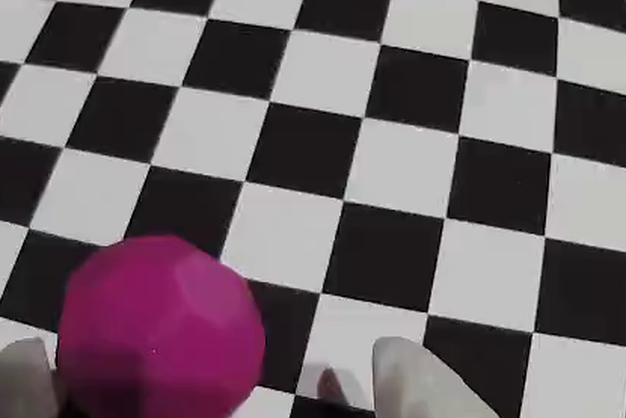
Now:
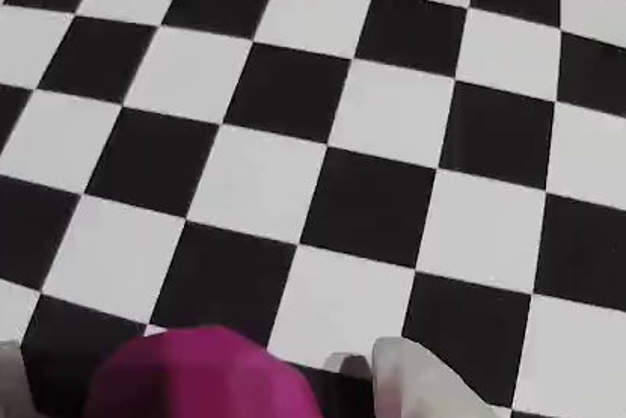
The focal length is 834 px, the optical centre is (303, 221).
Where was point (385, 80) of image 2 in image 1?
[320, 46]
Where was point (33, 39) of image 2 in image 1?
[20, 23]
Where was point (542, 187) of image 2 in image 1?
[454, 131]
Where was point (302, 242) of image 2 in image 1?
[248, 180]
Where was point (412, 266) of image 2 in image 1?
[340, 197]
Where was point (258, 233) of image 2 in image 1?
[210, 174]
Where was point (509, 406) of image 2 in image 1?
[424, 312]
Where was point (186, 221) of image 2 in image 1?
[150, 166]
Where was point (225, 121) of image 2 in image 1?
[184, 84]
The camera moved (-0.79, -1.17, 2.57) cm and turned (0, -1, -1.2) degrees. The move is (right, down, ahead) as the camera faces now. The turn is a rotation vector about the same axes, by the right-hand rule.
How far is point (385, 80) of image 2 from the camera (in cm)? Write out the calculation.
In image 1: (320, 46)
Lens distortion: small
With the camera's turn undone = (320, 46) rotated by (0, 1, 1.2) degrees = (338, 46)
Shift in x = 338 - 385 = -47 px
Pixels from centre = 338 - 303 = 35 px
Depth = (focal length * move right - pixels from centre * move ahead) / shift = (834 * (-0.79) - 35 * 2.57) / (-47) = (-658.86 - 89.95) / (-47) = -748.81 / (-47) = 15.9 cm
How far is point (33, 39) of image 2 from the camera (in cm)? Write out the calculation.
In image 1: (20, 23)
Lens distortion: too large to triangulate
Estimated depth: about 16.5 cm
